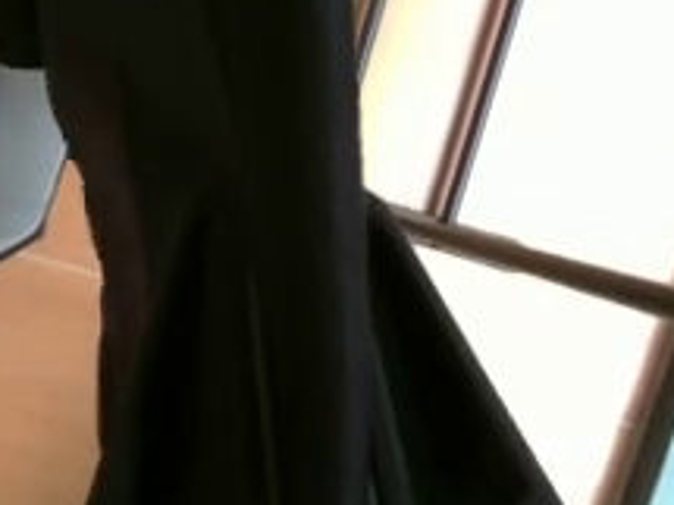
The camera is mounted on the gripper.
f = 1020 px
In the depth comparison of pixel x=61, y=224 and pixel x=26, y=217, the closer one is pixel x=26, y=217.
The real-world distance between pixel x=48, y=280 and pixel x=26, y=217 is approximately 25 cm.
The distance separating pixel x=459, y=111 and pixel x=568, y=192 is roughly 17 cm.
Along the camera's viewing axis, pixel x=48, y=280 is 116 cm out.
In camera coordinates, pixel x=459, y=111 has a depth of 124 cm.
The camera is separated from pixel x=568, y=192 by 129 cm.
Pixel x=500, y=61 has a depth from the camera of 124 cm.
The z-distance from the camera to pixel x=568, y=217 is 129 cm.
